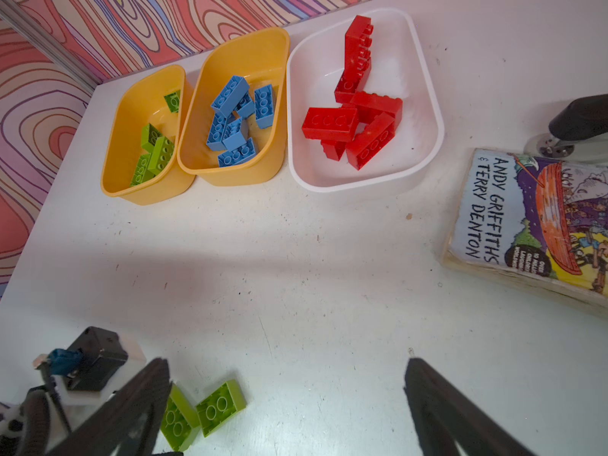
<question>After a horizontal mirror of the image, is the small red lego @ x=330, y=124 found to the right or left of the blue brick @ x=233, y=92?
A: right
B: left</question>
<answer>B</answer>
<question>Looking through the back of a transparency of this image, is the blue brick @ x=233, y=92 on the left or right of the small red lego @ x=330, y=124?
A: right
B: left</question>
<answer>A</answer>
